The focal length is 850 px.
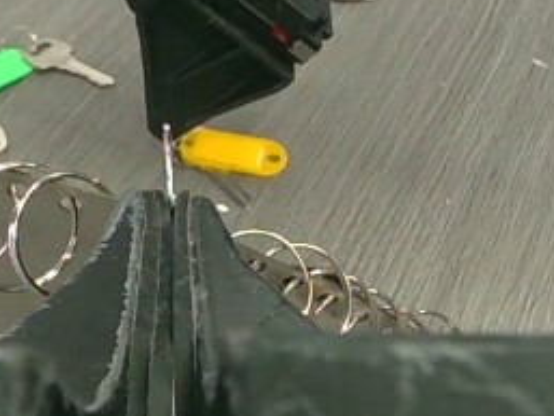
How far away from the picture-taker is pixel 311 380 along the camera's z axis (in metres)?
0.035

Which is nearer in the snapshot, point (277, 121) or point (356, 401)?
point (356, 401)

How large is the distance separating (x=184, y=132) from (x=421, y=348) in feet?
1.076

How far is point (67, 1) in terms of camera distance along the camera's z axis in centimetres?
45.7

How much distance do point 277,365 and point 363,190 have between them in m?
0.343

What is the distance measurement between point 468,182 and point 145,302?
30.5cm

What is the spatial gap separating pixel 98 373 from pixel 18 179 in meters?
0.074

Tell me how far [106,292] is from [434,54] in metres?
0.366

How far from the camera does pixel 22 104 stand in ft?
1.322

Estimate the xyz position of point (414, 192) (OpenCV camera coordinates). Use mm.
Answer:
(59, -7, 377)

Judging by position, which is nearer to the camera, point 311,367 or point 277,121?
point 311,367

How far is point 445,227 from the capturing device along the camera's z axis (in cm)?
36.6

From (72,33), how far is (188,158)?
0.376 feet

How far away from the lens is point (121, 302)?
94 millimetres

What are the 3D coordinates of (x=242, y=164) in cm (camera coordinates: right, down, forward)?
(-1.6, -2.0, 37.9)

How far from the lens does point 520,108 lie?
414 millimetres

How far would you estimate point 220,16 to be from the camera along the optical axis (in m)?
0.292

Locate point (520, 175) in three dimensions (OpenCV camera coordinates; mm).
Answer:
(106, -15, 386)

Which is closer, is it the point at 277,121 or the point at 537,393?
the point at 537,393

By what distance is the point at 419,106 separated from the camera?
1.352 feet

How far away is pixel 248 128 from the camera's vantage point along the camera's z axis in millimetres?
398
